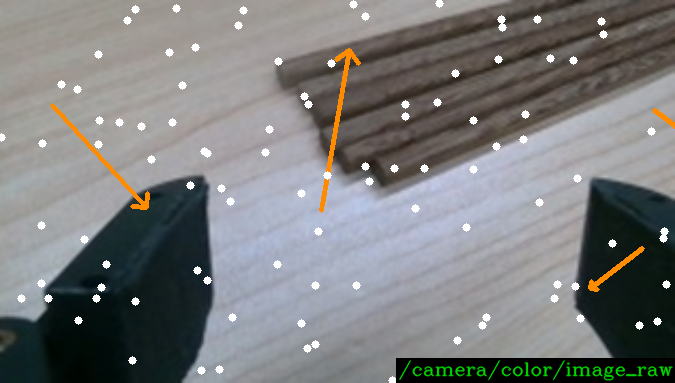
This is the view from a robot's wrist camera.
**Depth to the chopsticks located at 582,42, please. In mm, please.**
191

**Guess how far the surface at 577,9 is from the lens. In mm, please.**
202

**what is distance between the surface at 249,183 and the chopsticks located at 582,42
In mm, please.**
117

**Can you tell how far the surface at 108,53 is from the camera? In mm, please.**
175

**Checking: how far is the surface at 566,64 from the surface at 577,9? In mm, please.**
31

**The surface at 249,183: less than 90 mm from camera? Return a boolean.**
false

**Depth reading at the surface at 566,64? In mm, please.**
184

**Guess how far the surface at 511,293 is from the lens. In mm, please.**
147

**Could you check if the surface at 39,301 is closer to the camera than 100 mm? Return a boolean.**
false

